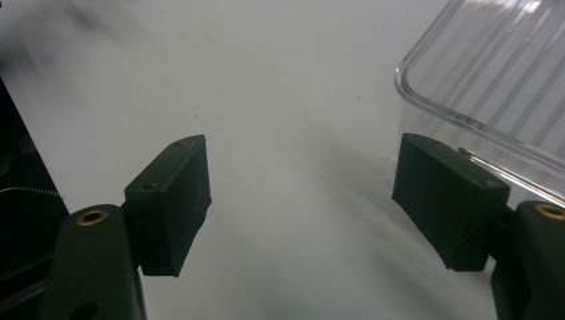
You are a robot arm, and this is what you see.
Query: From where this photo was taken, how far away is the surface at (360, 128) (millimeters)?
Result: Roughly 160 mm.
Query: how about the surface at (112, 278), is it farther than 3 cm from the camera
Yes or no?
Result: Yes.
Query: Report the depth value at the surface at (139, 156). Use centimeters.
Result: It's roughly 20.7 cm from the lens.
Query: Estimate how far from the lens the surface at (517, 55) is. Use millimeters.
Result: 147 mm or so.
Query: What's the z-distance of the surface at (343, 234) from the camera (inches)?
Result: Around 5.6 in.
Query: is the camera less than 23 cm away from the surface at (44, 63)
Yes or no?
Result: No.
